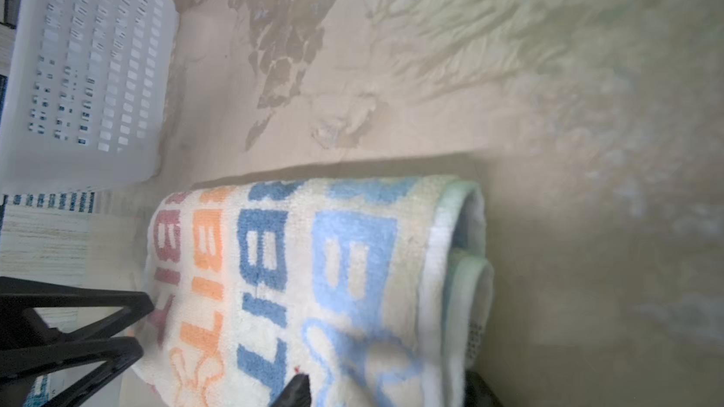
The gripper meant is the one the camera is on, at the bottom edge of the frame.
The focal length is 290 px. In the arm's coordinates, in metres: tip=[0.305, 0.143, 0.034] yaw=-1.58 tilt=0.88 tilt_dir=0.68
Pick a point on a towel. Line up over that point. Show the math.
Towel: pixel (331, 279)
Where the gripper would land: (384, 392)
Offset right in the image ≈ -0.021 m
Offset up in the image ≈ 0.035 m
Image right, in the arm's axes = (cos(yaw), sin(yaw)) = (cos(-1.58), sin(-1.58)) = (-0.009, -1.000)
Image up, in the arm's axes = (-sin(yaw), cos(yaw)) = (1.000, -0.009)
Move = offset right × image right + offset up × image up = -0.021 × (-0.009, -1.000) + 0.035 × (1.000, -0.009) = (0.035, 0.021) m
Goal = tip + move = (0.305, 0.143) + (0.035, 0.021) = (0.340, 0.164) m
Length of the move = √(0.035² + 0.021²) = 0.041 m
Lined up to begin with (within 0.02 m)? 0.041 ≥ 0.02, so no
